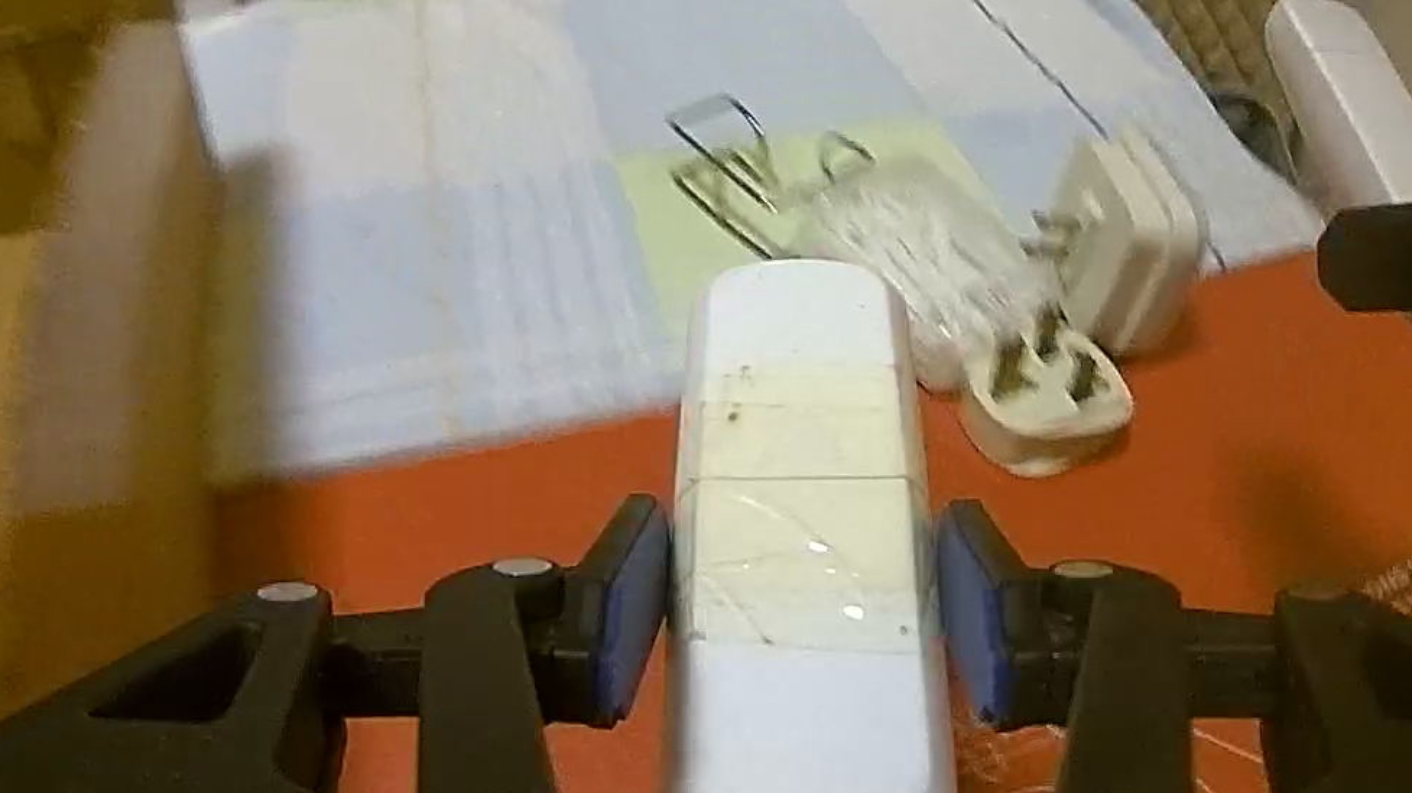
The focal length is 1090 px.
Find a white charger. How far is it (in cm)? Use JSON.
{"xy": [1125, 237], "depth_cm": 35.0}
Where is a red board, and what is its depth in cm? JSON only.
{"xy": [431, 540], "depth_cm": 30.1}
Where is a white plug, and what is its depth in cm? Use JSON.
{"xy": [1045, 403], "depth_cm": 33.6}
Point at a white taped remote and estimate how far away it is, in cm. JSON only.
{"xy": [799, 497], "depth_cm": 15.2}
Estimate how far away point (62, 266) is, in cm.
19.7
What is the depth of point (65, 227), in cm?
20.2
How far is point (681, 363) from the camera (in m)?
0.36
